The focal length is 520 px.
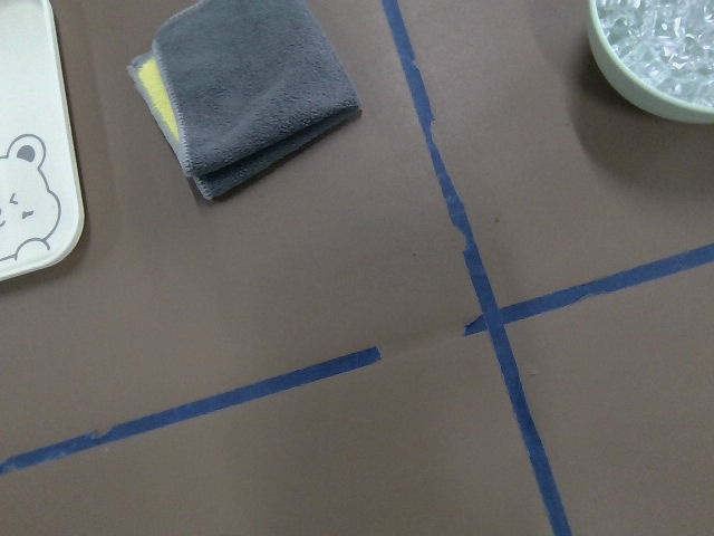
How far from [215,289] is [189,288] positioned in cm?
1.9

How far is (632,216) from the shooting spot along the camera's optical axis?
12.18 inches

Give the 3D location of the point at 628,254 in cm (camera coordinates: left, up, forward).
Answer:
(-16.1, 0.7, 30.7)

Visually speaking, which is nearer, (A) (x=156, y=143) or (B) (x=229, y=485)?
(B) (x=229, y=485)

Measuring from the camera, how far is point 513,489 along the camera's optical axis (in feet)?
0.98

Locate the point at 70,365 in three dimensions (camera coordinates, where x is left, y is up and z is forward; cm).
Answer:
(19.6, -6.8, 35.2)

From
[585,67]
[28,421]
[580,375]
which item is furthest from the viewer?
[28,421]

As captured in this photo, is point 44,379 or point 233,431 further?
point 44,379

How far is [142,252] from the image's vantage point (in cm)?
35.4

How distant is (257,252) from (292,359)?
0.07 metres

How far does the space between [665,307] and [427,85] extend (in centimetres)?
19.9

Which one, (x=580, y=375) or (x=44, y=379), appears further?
(x=44, y=379)

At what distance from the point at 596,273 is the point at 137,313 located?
0.30 m

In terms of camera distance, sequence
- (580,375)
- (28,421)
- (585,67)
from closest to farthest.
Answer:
(580,375) → (585,67) → (28,421)

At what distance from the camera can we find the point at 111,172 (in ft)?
1.20

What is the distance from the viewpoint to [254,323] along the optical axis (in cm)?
33.6

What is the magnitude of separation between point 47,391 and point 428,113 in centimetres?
31.9

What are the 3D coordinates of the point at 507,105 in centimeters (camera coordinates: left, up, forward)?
(-9.5, 10.3, 32.9)

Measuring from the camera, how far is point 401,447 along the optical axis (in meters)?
0.31

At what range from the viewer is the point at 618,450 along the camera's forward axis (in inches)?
11.59

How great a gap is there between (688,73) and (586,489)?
23.8cm

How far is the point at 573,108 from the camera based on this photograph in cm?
32.2

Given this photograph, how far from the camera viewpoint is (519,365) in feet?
1.01
